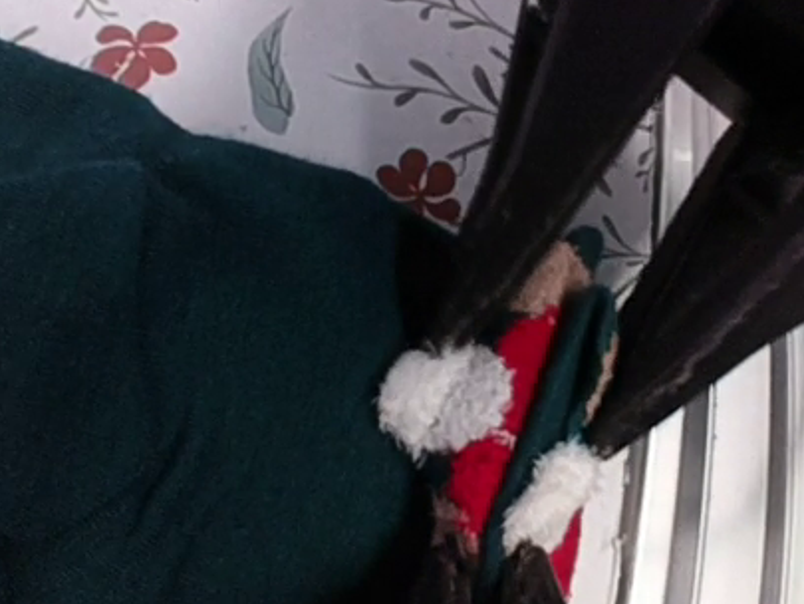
With a tolerance of 9.2 mm, is the gripper pointed at the white pom-pom seen at [566, 473]?
no
does the teal fabric seen at [130, 324] fall within 30 mm of gripper tips
no
